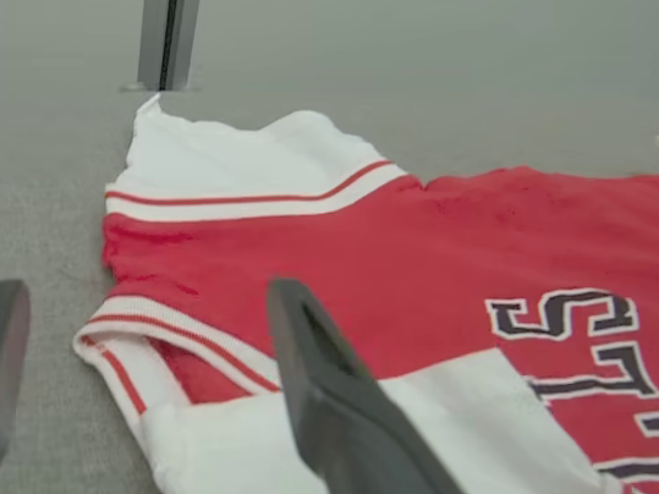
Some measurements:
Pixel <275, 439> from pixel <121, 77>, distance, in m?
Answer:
Close to 0.623 metres.
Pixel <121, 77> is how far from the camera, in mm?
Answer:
About 690 millimetres from the camera.
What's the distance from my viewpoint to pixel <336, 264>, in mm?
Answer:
That's 262 millimetres.
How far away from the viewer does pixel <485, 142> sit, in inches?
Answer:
Its depth is about 17.5 inches.
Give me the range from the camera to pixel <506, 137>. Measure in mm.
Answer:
It's roughly 464 millimetres from the lens.
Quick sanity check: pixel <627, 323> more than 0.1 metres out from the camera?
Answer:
yes
